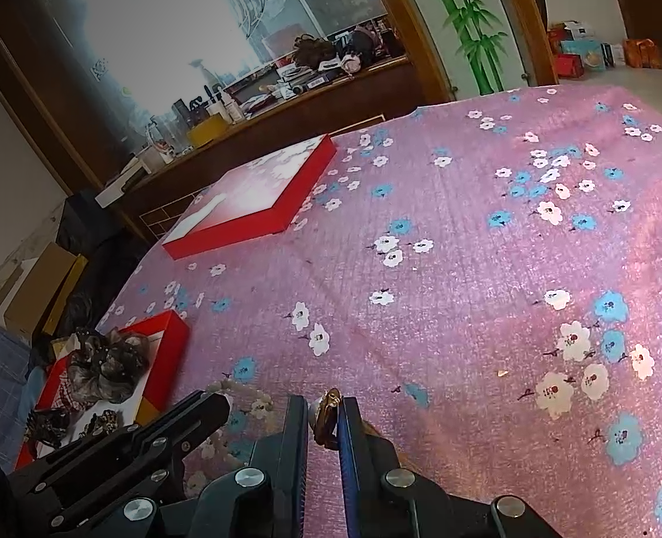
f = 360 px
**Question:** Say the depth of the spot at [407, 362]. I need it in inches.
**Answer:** 8.8 inches.

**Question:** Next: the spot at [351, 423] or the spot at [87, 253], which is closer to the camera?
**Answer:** The spot at [351, 423].

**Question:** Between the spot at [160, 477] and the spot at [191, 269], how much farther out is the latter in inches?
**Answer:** 15.1 inches.

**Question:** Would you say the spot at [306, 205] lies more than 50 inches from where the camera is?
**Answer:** No.

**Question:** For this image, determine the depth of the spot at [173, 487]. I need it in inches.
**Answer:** 4.3 inches.

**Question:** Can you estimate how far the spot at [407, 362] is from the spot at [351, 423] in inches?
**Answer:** 5.2 inches.

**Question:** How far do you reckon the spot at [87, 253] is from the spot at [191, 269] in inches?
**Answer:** 40.4 inches.

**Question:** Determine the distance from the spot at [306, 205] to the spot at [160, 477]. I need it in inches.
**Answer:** 16.0 inches.

